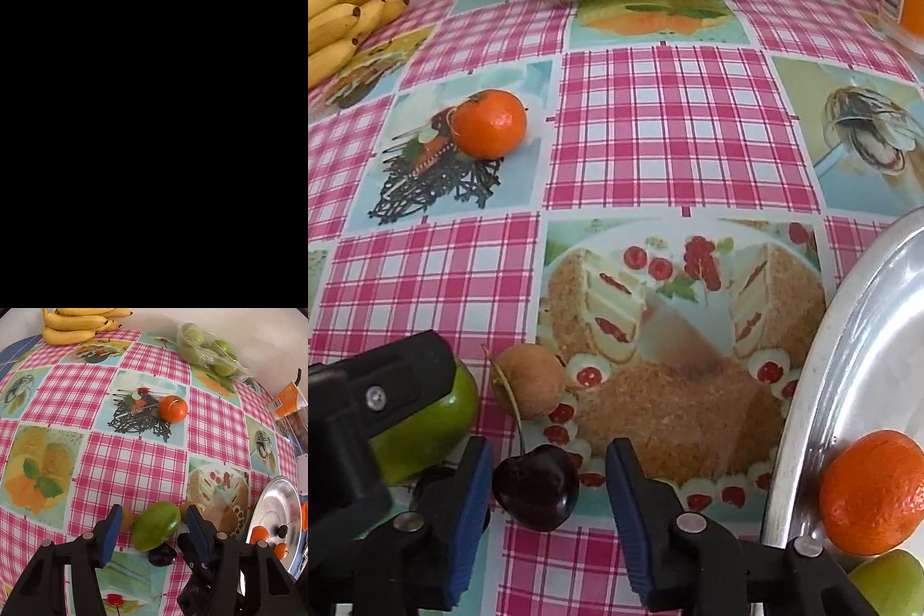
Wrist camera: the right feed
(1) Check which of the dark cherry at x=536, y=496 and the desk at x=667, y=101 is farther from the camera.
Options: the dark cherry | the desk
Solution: the desk
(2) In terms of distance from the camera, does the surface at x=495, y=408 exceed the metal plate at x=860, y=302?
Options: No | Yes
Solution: Yes
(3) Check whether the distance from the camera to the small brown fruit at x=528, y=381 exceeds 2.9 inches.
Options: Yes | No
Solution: Yes
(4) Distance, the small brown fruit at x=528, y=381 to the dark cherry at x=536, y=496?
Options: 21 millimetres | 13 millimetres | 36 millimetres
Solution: 36 millimetres
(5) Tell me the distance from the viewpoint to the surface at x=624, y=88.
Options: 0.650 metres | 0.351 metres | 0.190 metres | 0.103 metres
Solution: 0.190 metres
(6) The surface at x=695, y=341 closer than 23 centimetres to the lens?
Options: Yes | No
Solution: Yes
